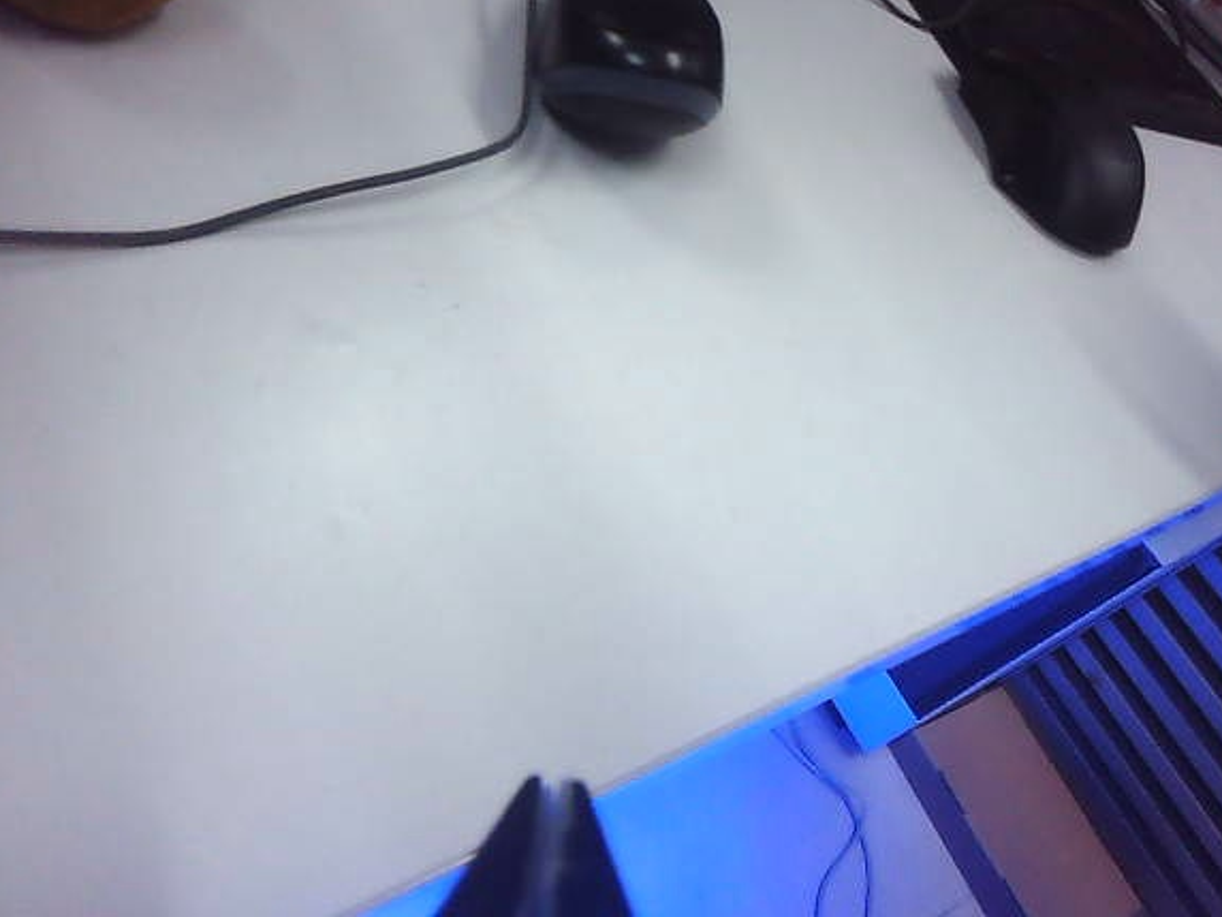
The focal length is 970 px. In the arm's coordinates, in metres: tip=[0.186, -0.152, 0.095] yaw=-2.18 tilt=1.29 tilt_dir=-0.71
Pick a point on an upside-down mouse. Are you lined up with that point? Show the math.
Upside-down mouse: at (627, 43)
Going straight down, the gripper lands: below the picture
Gap right in the picture ~ 0.011 m
Gap up in the picture ~ 0.222 m
Picture right, in the arm's axes = (cos(yaw), sin(yaw)) = (cos(-2.18), sin(-2.18)) = (-0.572, -0.820)
Picture up, in the arm's axes = (-sin(yaw), cos(yaw)) = (0.820, -0.572)
Move = gap right * picture right + gap up * picture up = 0.011 * (-0.572, -0.820) + 0.222 * (0.820, -0.572) = (0.176, -0.136) m
Goal = tip + move = (0.186, -0.152) + (0.176, -0.136) = (0.362, -0.288) m
Length of the move = sqrt(0.176**2 + (-0.136)**2) = 0.222 m
Lined up (within 0.02 m)? 0.222 >= 0.02, so no
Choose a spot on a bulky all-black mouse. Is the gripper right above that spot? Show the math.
Bulky all-black mouse: at (1079, 163)
Going straight down, the gripper lands: below the picture
Gap right in the picture ~ 0.209 m
Gap up in the picture ~ 0.307 m
Picture right, in the arm's axes = (cos(yaw), sin(yaw)) = (cos(-2.18), sin(-2.18)) = (-0.572, -0.820)
Picture up, in the arm's axes = (-sin(yaw), cos(yaw)) = (0.820, -0.572)
Move = gap right * picture right + gap up * picture up = 0.209 * (-0.572, -0.820) + 0.307 * (0.820, -0.572) = (0.132, -0.347) m
Goal = tip + move = (0.186, -0.152) + (0.132, -0.347) = (0.318, -0.499) m
Length of the move = sqrt(0.132**2 + (-0.347)**2) = 0.371 m
Lined up (within 0.02 m)? 0.371 >= 0.02, so no
